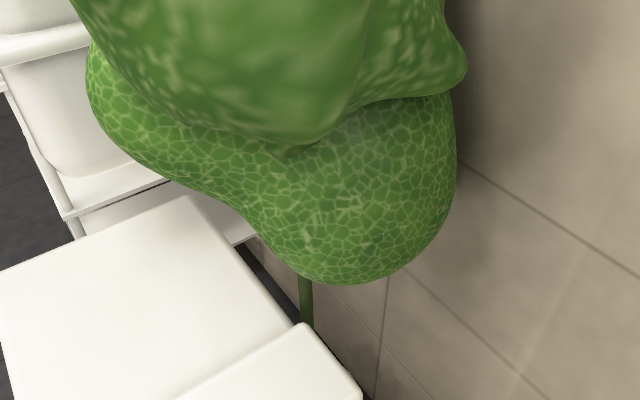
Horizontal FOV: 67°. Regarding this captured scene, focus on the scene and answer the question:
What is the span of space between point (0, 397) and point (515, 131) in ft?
5.014

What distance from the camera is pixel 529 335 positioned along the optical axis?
28.11 inches

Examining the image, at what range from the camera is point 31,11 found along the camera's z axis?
59.1 centimetres

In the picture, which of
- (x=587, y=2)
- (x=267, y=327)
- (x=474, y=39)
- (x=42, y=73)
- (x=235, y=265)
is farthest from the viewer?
(x=235, y=265)

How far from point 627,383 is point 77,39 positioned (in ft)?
2.658

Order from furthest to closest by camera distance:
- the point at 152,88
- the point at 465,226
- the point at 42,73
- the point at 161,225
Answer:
the point at 161,225, the point at 465,226, the point at 42,73, the point at 152,88

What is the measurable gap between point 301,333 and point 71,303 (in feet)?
1.368

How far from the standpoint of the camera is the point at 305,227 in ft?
1.832

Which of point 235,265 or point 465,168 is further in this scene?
point 235,265

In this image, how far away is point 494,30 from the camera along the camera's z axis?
0.557m

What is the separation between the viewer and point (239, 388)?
695 mm

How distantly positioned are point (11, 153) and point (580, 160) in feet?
8.006

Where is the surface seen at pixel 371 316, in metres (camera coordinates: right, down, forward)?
(0.120, 0.273, 1.141)

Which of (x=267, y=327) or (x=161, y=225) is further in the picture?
(x=161, y=225)

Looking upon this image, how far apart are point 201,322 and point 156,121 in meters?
0.436

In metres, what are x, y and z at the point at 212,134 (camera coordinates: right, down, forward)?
(-0.112, -0.068, 0.507)

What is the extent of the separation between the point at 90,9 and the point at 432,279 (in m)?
0.692

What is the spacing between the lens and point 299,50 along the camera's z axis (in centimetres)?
32.5

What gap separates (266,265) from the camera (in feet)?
5.536

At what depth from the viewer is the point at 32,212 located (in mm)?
1956

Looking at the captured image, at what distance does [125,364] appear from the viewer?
765 mm

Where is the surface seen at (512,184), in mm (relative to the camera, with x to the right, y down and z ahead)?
(247, -20, 626)
